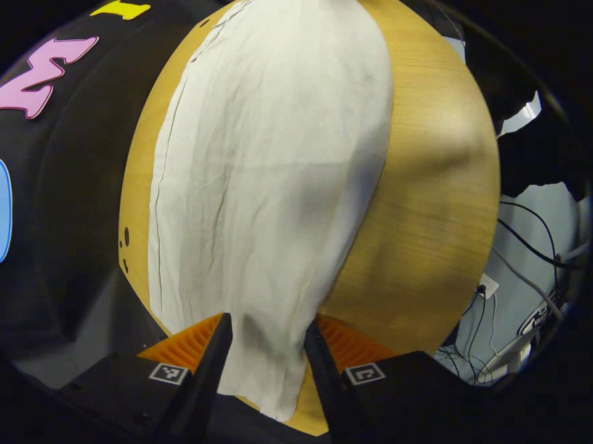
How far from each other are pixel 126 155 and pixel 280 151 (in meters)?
0.64

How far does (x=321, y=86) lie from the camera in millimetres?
133

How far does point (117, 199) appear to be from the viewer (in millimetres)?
493

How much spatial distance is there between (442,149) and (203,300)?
10.71 inches

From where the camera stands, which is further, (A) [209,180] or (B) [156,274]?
(B) [156,274]

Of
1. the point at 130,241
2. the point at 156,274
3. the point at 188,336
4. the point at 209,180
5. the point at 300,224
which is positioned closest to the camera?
the point at 188,336

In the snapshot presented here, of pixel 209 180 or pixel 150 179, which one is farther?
pixel 150 179

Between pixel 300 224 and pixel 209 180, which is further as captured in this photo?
pixel 209 180

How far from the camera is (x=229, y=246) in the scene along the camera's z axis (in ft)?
0.62

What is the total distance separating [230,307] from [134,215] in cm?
39.7

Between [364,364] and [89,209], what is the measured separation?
70.3 cm

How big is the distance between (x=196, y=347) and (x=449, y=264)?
145 mm

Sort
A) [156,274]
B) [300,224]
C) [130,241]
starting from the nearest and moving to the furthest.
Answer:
1. [300,224]
2. [156,274]
3. [130,241]

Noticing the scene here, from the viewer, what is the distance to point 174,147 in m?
0.27

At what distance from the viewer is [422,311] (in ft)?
0.33

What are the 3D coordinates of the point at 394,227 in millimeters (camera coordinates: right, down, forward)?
(57, 3, 114)

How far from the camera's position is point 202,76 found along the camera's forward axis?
0.24 m

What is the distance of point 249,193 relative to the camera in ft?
0.57

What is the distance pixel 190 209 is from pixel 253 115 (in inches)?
5.41

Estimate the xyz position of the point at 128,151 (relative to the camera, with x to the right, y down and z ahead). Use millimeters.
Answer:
(-522, -257, 487)

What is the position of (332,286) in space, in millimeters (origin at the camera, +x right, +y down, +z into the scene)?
(24, 47, 130)

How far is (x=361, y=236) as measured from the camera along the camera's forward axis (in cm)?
12.5

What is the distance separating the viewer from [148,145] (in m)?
0.38
